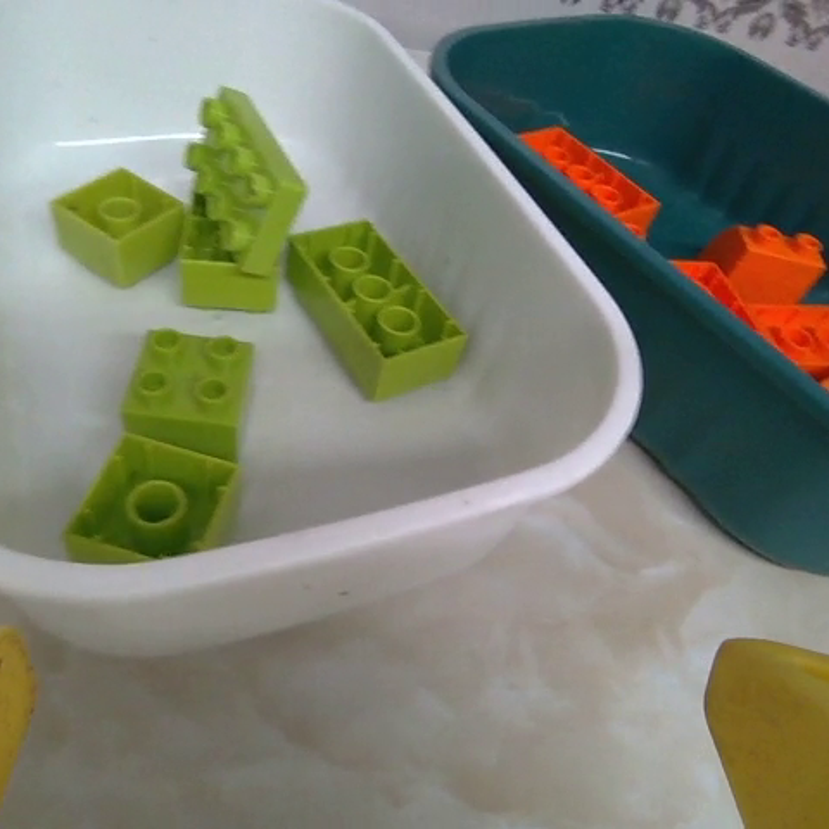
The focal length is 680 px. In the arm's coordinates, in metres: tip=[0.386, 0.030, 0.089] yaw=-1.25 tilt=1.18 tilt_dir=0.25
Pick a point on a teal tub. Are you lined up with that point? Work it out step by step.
Teal tub: at (757, 467)
Going straight down, the gripper lands at: (312, 795)
Error right in the image: about 0.111 m
Error up in the image: about 0.076 m
Image right, in the arm's axes = (cos(yaw), sin(yaw)) = (cos(-1.25), sin(-1.25)) = (0.315, -0.949)
Image up, in the arm's axes = (-sin(yaw), cos(yaw)) = (0.949, 0.315)
Move = error right * image right + error up * image up = 0.111 * (0.315, -0.949) + 0.076 * (0.949, 0.315) = (0.107, -0.081) m
New position = tip + move = (0.386, 0.030) + (0.107, -0.081) = (0.493, -0.051) m
Length of the move = sqrt(0.107^2 + (-0.081)^2) = 0.134 m
Lined up (within 0.02 m)? 0.134 >= 0.02, so no
